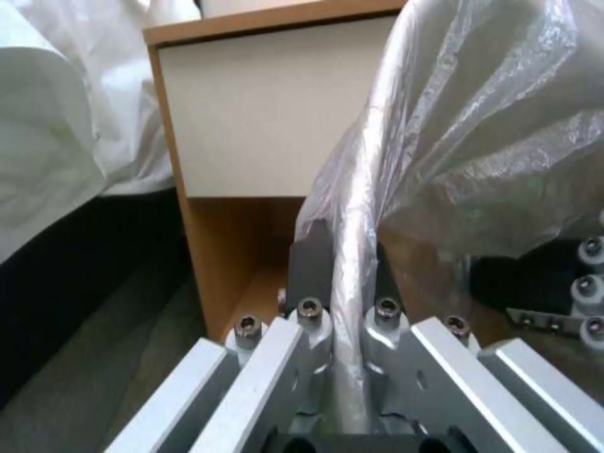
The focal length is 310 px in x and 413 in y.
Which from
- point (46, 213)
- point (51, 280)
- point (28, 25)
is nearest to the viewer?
point (28, 25)

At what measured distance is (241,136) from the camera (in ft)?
1.269

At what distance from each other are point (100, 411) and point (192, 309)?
0.809ft

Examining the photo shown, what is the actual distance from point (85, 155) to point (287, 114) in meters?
0.207

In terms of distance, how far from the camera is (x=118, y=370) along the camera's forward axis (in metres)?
0.549

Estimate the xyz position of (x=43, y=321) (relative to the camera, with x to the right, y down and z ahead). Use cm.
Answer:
(-30.2, 8.4, 35.5)

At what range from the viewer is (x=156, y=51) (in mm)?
373

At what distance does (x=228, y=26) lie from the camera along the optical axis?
0.329 metres

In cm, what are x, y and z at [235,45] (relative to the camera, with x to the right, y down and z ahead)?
(-7.6, -15.2, 34.6)

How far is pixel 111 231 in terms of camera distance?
43.5 cm

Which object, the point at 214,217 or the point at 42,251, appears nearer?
the point at 42,251

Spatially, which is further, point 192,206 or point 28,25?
point 192,206

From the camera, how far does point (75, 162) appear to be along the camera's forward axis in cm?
29.5

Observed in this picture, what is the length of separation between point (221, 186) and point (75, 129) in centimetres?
18.1

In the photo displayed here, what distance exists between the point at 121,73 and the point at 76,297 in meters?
0.243

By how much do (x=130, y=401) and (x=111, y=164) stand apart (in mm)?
339

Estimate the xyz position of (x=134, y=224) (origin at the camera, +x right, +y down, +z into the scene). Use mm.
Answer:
(-260, -1, 476)

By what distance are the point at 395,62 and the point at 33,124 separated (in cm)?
28.8

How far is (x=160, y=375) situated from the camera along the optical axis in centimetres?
58.6

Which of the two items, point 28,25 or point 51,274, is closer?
point 28,25

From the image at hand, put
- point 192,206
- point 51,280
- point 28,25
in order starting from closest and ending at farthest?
point 28,25, point 51,280, point 192,206

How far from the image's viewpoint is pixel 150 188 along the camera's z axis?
1.539ft

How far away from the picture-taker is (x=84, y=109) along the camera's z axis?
0.249 metres
